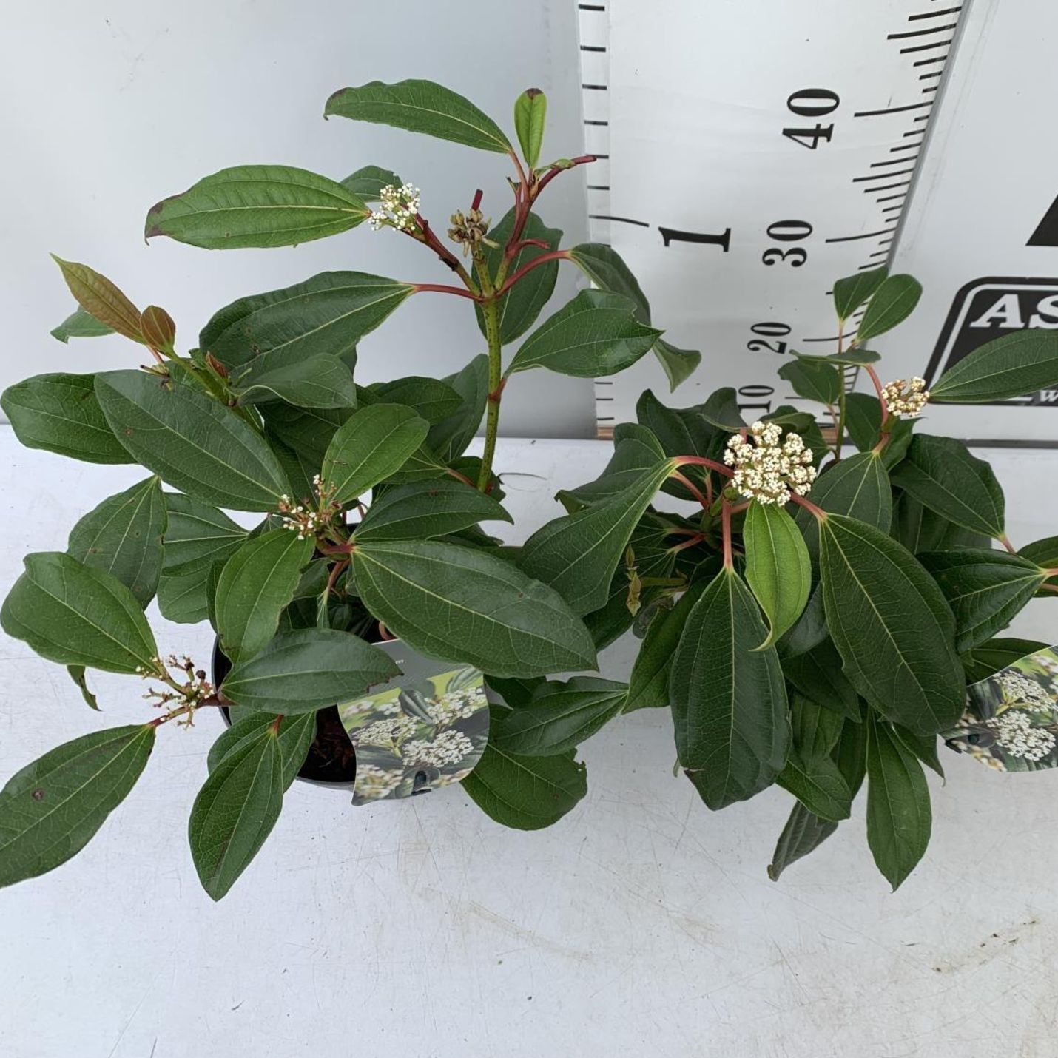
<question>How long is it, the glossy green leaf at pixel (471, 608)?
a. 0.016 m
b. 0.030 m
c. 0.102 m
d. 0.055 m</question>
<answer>c</answer>
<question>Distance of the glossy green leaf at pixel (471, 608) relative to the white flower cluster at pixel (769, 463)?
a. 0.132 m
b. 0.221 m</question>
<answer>a</answer>
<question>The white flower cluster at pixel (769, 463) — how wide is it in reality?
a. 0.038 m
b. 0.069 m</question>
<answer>a</answer>
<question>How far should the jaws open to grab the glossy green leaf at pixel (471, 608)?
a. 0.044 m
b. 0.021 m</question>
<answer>a</answer>
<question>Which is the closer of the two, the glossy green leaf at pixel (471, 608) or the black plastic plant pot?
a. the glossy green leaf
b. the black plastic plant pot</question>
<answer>a</answer>
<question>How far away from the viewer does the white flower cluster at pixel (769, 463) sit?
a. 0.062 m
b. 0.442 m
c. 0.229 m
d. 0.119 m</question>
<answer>b</answer>
